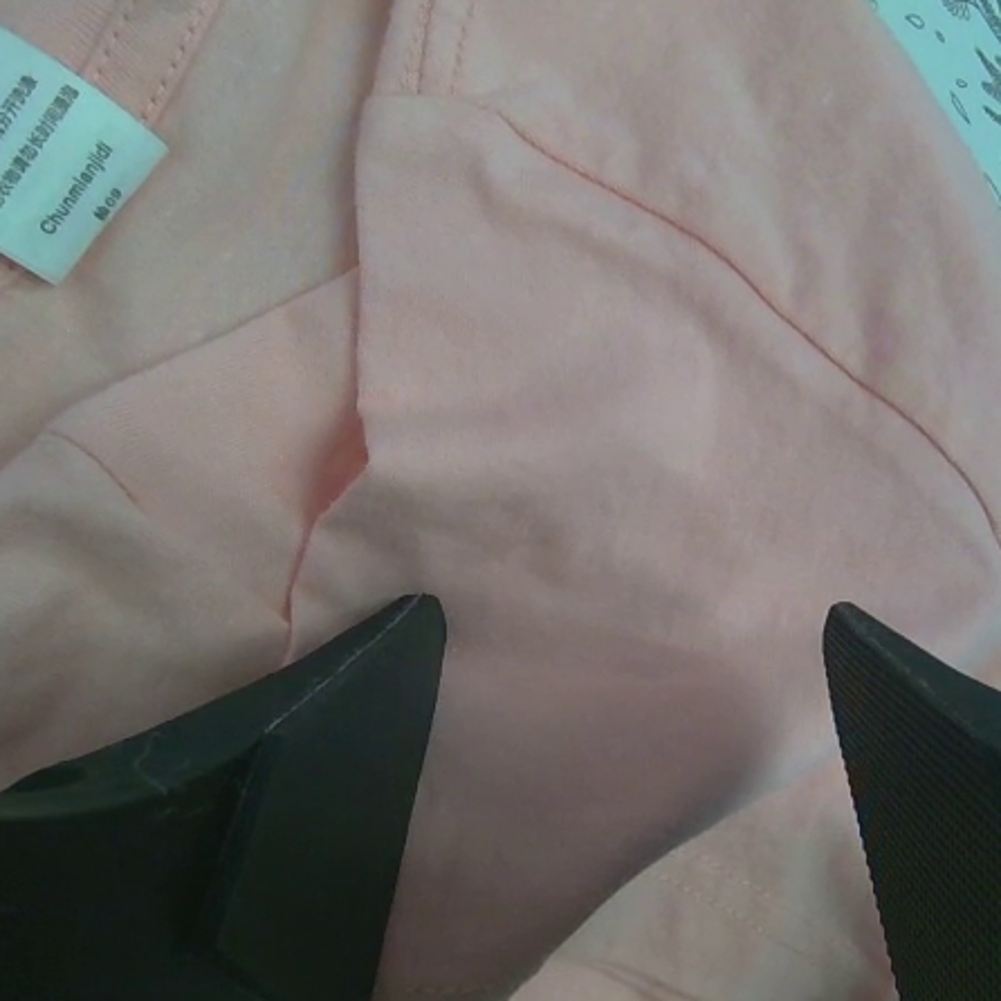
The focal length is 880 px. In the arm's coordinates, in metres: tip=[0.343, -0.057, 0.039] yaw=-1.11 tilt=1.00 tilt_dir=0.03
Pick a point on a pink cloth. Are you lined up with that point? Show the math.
Pink cloth: pixel (589, 306)
Going straight down, the gripper lands at: (598, 616)
Offset right in the image ≈ -0.002 m
Offset up in the image ≈ 0.055 m
Image right, in the arm's axes = (cos(yaw), sin(yaw)) = (cos(-1.11), sin(-1.11)) = (0.445, -0.896)
Image up, in the arm's axes = (-sin(yaw), cos(yaw)) = (0.896, 0.445)
Move = offset right × image right + offset up × image up = -0.002 × (0.445, -0.896) + 0.055 × (0.896, 0.445) = (0.048, 0.026) m
Target = tip + move = (0.343, -0.057) + (0.048, 0.026) = (0.391, -0.031) m
Distance to move = √(0.048² + 0.026²) = 0.055 m
Lined up (within 0.02 m)? 0.055 ≥ 0.02, so no
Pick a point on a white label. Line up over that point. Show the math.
White label: pixel (39, 158)
Going straight down, the gripper lands at: (598, 616)
Offset right in the image ≈ -0.084 m
Offset up in the image ≈ 0.065 m
Image right, in the arm's axes = (cos(yaw), sin(yaw)) = (cos(-1.11), sin(-1.11)) = (0.445, -0.896)
Image up, in the arm's axes = (-sin(yaw), cos(yaw)) = (0.896, 0.445)
Move = offset right × image right + offset up × image up = -0.084 × (0.445, -0.896) + 0.065 × (0.896, 0.445) = (0.021, 0.104) m
Target = tip + move = (0.343, -0.057) + (0.021, 0.104) = (0.364, 0.047) m
Distance to move = √(0.021² + 0.104²) = 0.106 m
Lined up before moving (within 0.02 m)? 0.106 ≥ 0.02, so no
